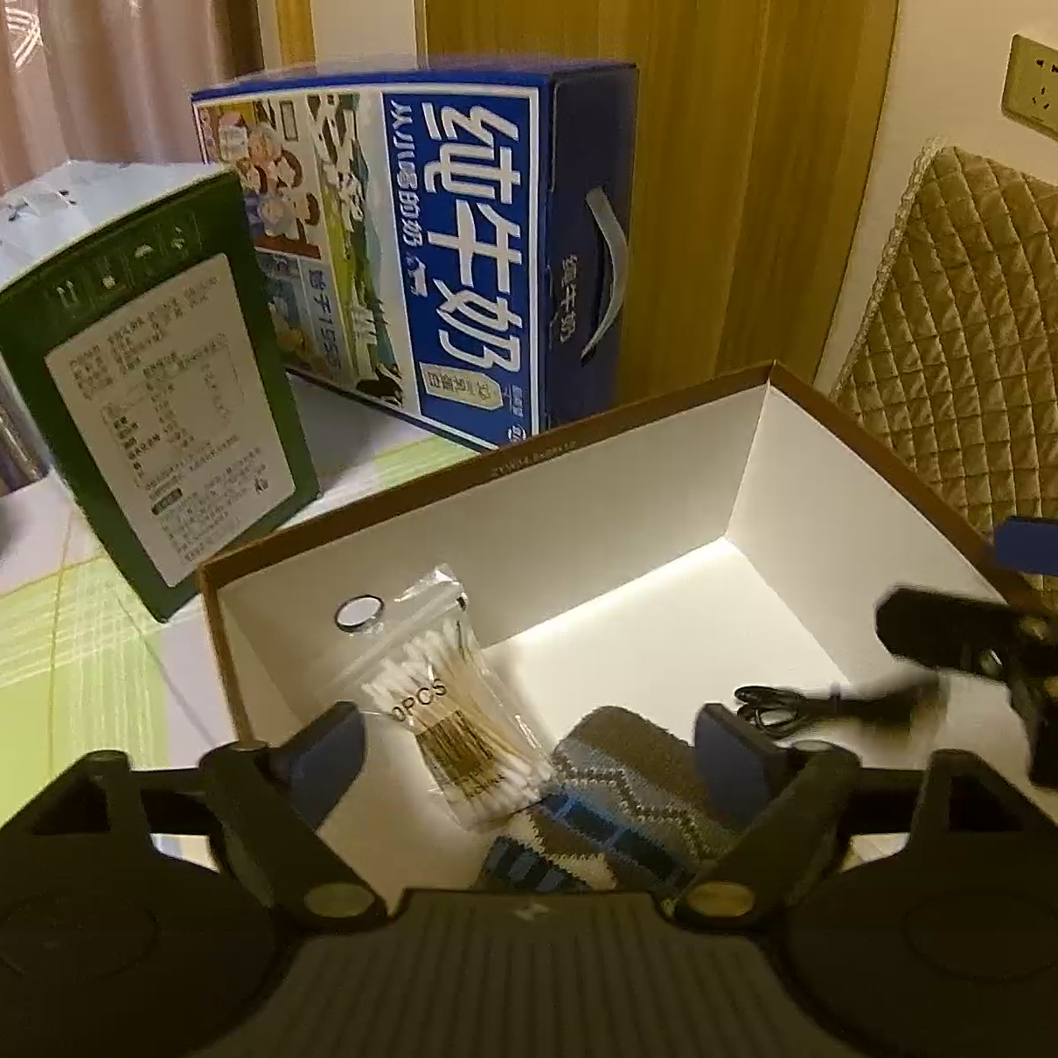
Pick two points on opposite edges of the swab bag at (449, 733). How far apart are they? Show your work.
Actual span ≈ 9.9 cm
Edge pixels: (376, 597), (498, 823)
Span in pixels = √((498 - 376)² + (823 - 597)²) = 257 px
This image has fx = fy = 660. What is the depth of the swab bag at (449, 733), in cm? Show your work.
Depth = focal length · actual span / span in pixels = 660 · 9.9 / 257 = 25.4 cm
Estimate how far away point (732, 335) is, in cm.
65.3
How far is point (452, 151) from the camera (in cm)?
25.8
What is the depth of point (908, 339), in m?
0.559
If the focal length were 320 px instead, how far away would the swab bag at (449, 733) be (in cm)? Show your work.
Depth = focal length · actual span / span in pixels = 320 · 9.9 / 257 = 12.3 cm
